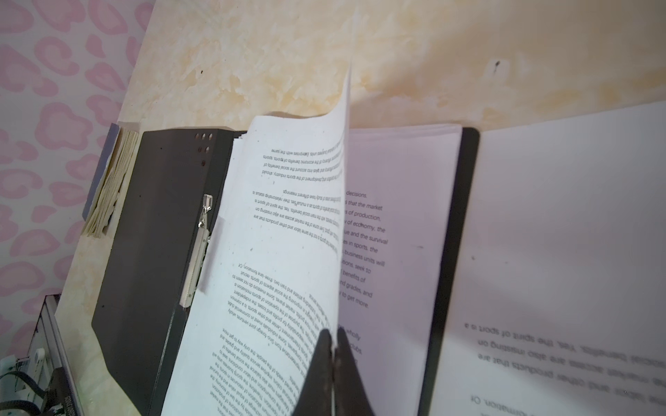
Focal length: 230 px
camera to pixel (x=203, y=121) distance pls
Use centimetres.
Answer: Around 29.9cm.
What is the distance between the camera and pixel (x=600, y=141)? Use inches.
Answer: The camera is 4.3in from pixel (x=600, y=141).
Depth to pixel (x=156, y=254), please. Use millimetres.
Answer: The depth is 292mm.
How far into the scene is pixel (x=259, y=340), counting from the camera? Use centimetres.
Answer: 18.3cm.
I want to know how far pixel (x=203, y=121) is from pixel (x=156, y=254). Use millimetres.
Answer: ~169mm
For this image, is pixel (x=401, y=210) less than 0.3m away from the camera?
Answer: yes
